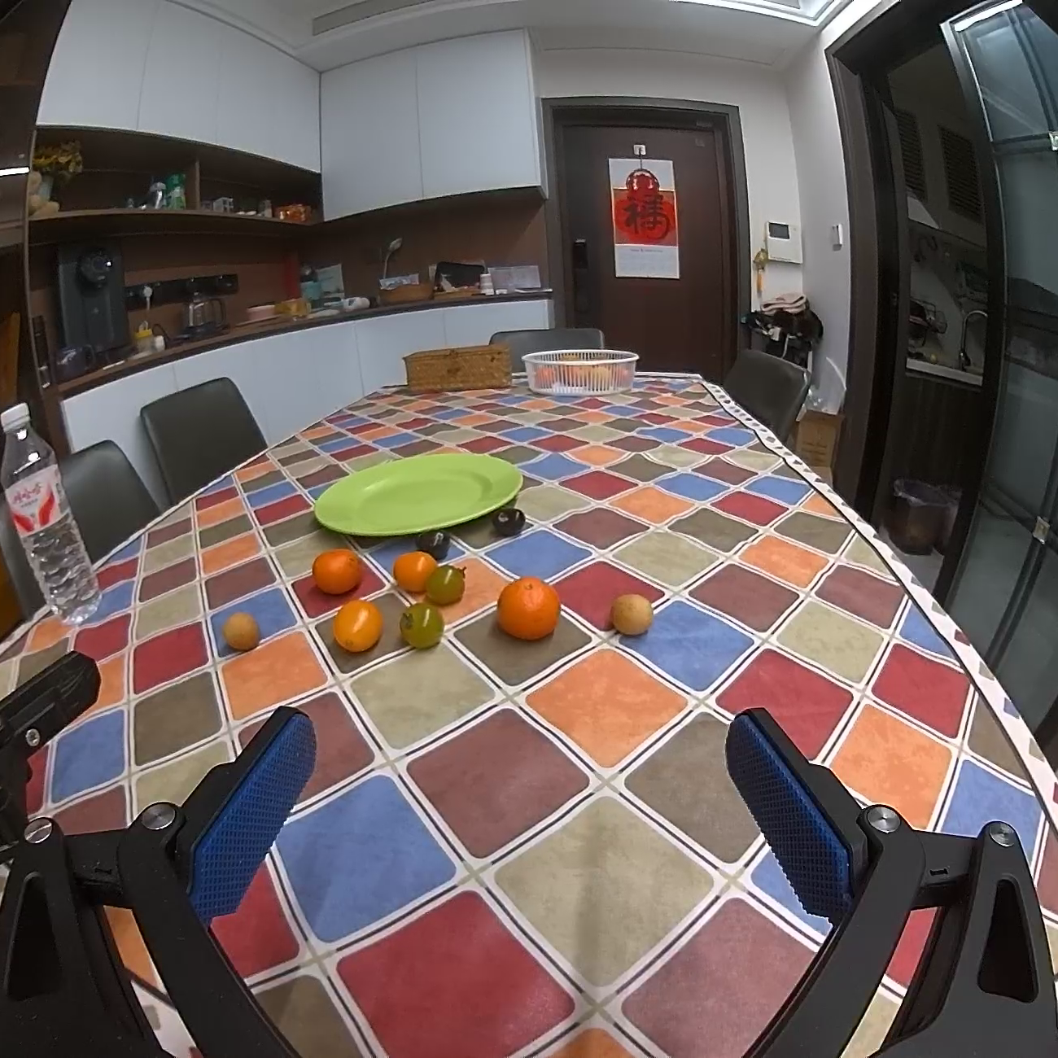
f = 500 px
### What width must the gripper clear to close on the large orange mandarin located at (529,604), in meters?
Roughly 0.037 m.

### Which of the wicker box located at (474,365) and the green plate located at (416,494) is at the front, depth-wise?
The green plate.

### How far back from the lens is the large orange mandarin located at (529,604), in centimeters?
Roughly 29.7 cm.

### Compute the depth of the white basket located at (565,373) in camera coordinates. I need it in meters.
Roughly 0.952 m.

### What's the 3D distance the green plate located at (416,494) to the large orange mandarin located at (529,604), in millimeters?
Roughly 279 mm.

